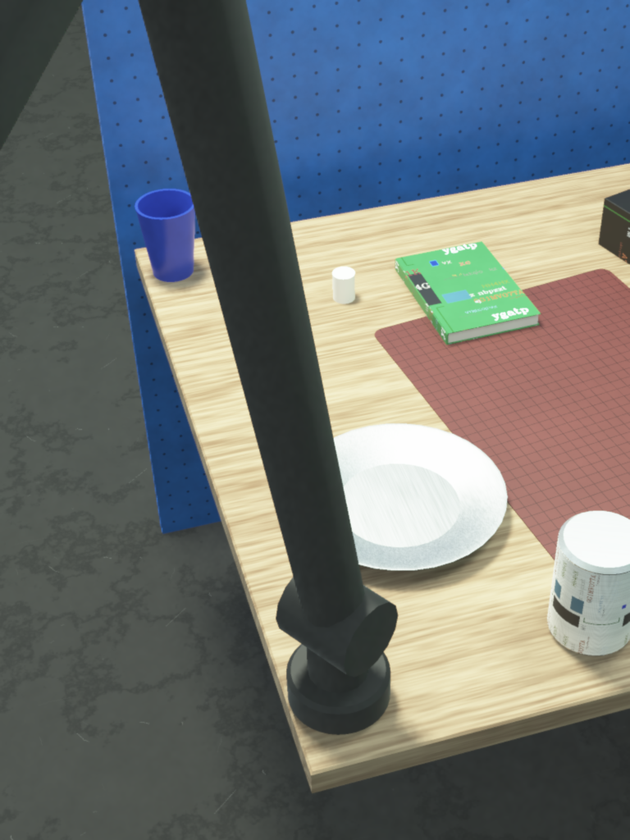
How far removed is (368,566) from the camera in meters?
1.14

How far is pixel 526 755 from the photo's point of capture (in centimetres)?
172.5

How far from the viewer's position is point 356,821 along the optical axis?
5.424 ft

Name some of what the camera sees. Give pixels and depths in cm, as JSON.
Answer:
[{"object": "cylinder", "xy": [344, 285], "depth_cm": 148.5}, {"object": "book", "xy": [466, 292], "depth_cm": 148.3}]

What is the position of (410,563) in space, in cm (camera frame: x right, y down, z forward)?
(8.8, 13.2, 114.1)

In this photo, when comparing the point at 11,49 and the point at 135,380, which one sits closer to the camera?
the point at 11,49

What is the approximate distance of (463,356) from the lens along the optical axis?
141.2 cm

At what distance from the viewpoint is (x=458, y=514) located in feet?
3.96

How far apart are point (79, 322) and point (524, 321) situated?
134.4 centimetres

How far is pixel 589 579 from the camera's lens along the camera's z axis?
1.01 meters

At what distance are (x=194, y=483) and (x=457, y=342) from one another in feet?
2.39

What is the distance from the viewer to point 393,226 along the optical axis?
1638 millimetres

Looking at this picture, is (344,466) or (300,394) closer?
(300,394)

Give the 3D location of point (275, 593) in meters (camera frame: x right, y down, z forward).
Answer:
(-0.037, 0.160, 1.142)

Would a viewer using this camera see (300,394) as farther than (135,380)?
No

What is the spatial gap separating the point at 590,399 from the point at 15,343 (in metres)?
1.49

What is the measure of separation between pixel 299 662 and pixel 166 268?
65.7 cm

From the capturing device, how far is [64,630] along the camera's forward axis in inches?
75.82
